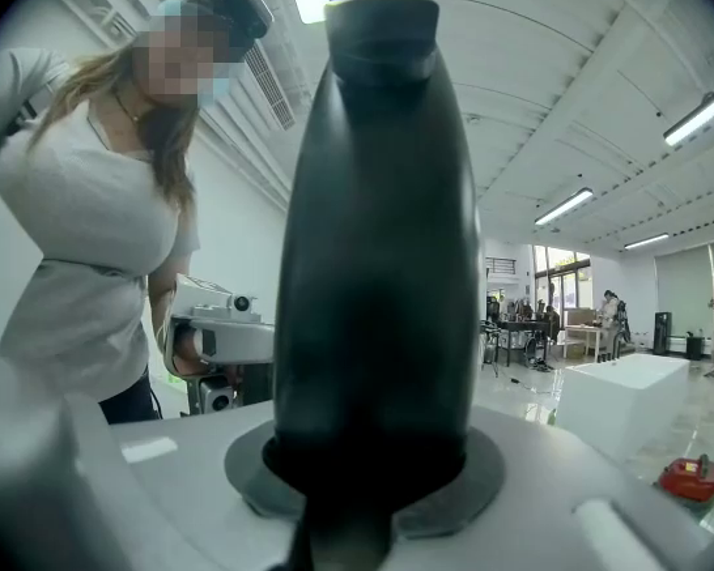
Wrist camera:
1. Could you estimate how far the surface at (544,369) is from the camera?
2.44 m
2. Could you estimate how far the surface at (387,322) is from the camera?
0.05 m
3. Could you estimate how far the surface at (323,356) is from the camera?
0.05 m
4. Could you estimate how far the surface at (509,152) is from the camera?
1.66 m
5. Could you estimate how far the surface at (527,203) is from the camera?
2.44 m
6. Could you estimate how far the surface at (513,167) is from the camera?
1.86 m
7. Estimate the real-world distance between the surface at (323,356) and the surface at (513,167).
3.08 m
